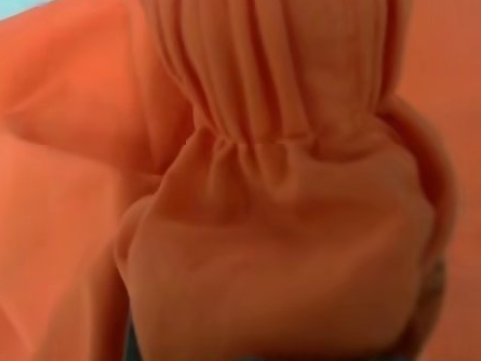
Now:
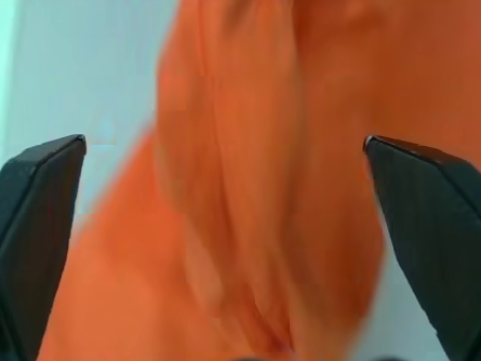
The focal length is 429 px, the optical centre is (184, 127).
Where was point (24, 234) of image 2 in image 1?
on the gripper
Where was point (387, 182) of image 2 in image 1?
on the gripper
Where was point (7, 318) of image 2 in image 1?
on the gripper
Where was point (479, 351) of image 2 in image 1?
on the gripper
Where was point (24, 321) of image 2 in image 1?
on the gripper
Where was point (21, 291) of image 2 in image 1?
on the gripper
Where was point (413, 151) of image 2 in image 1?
on the gripper
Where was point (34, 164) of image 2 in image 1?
on the gripper
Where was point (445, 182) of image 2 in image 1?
on the gripper
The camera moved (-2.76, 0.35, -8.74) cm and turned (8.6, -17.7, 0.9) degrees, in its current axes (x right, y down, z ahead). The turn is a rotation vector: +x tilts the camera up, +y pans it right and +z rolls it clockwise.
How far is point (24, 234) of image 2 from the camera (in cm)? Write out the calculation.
Match in image 1: it moves with the camera, so can't triangulate
Depth ≈ 6.8 cm
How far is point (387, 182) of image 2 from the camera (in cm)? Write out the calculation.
Match in image 1: it moves with the camera, so can't triangulate
Depth ≈ 9.7 cm
